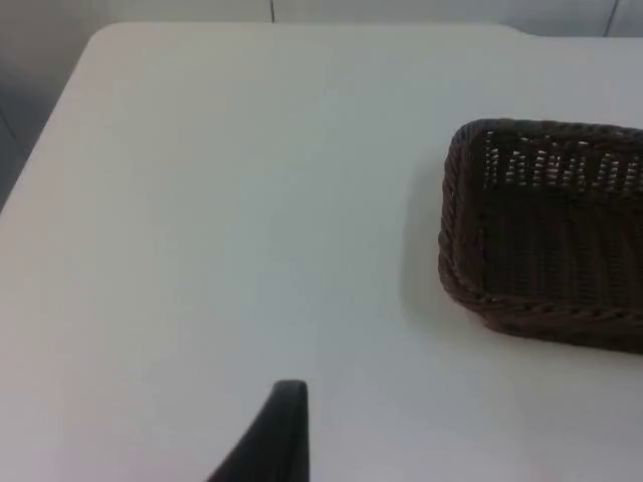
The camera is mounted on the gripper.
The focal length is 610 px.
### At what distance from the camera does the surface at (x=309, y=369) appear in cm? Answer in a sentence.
The surface at (x=309, y=369) has a depth from the camera of 44.1 centimeters.

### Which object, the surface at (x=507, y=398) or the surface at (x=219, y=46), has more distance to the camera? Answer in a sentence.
Of the surface at (x=507, y=398) and the surface at (x=219, y=46), the one with the larger depth is the surface at (x=219, y=46).

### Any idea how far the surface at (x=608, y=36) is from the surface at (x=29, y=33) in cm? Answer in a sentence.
The distance separating the surface at (x=608, y=36) and the surface at (x=29, y=33) is roughly 70.0 centimeters.

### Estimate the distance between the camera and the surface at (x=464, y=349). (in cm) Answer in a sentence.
Seen from the camera, the surface at (x=464, y=349) lies at a depth of 44.9 centimeters.

